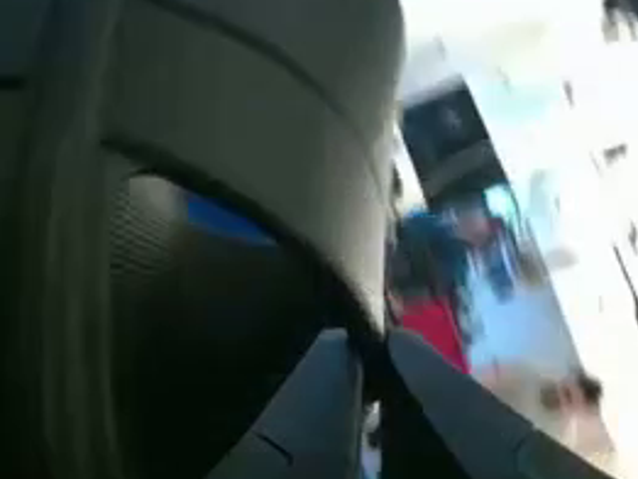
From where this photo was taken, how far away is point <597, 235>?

4.050 metres

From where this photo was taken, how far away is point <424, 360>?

0.095 metres

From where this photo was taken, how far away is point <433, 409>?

0.080 metres

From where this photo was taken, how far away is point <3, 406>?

0.104 metres

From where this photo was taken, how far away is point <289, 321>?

0.158 metres

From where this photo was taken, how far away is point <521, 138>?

4.242 metres

